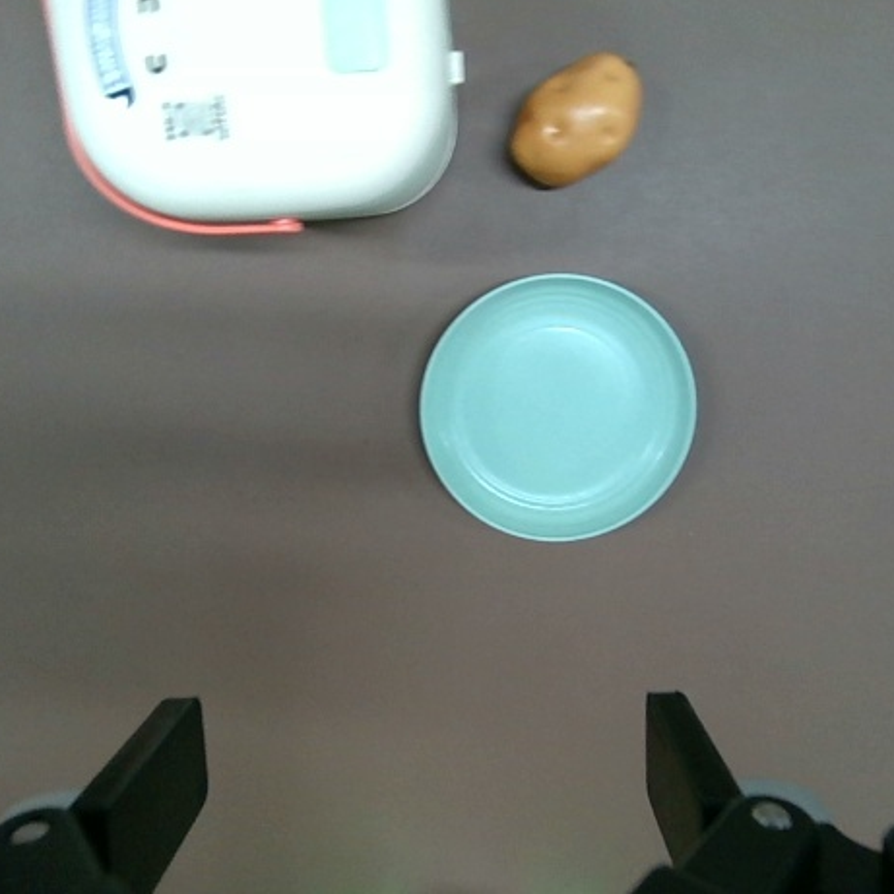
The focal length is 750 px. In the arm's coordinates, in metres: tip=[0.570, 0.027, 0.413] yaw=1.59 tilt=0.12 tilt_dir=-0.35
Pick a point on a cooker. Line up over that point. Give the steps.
Cooker: pixel (249, 92)
Going straight down, the gripper lands at: (492, 370)
Gap right in the image ≈ -0.107 m
Gap up in the image ≈ 0.162 m
Image right, in the arm's axes = (cos(yaw), sin(yaw)) = (cos(1.59), sin(1.59)) = (-0.019, 1.000)
Image up, in the arm's axes = (-sin(yaw), cos(yaw)) = (-1.000, -0.019)
Move = gap right · image right + gap up · image up = -0.107 · (-0.019, 1.000) + 0.162 · (-1.000, -0.019) = (-0.160, -0.110) m
Target = tip + move = (0.570, 0.027) + (-0.160, -0.110) = (0.410, -0.083) m
Distance to move = √((-0.160)² + (-0.110)²) = 0.194 m
Lined up to begin with (within 0.02 m)? 0.194 ≥ 0.02, so no
